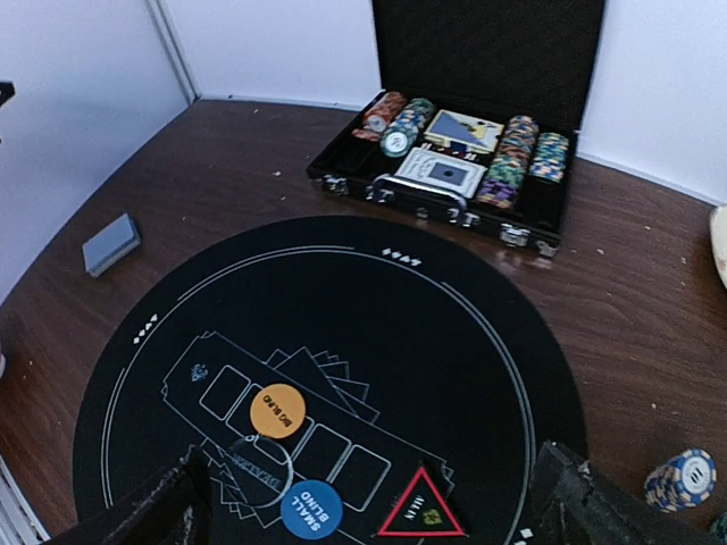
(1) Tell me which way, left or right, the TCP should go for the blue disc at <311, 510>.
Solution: Left
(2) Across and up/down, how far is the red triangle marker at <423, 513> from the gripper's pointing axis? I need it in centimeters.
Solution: Right by 3.7 cm and down by 16.8 cm
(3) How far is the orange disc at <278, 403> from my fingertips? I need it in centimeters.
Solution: Roughly 23.4 cm
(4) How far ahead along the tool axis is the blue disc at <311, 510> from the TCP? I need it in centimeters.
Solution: Roughly 9.4 cm
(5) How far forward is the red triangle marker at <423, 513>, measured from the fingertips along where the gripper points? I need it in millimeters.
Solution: Roughly 84 mm
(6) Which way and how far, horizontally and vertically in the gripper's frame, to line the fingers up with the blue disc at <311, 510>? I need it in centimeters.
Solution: Left by 4.5 cm and down by 17.9 cm
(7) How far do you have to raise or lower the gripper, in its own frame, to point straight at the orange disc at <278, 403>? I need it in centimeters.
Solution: Down by 13.8 cm
